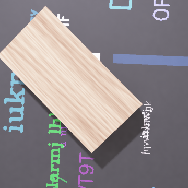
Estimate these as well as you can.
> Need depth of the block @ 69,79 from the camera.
22.4 centimeters
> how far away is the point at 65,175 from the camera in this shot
27.1 centimeters
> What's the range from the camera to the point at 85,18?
26.6 centimeters
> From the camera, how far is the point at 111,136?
26.8 centimeters
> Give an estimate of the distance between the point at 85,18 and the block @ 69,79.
7.2 centimeters
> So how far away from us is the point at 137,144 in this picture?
26.7 centimeters
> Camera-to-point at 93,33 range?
26.6 centimeters
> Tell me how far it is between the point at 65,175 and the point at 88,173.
2.2 centimeters
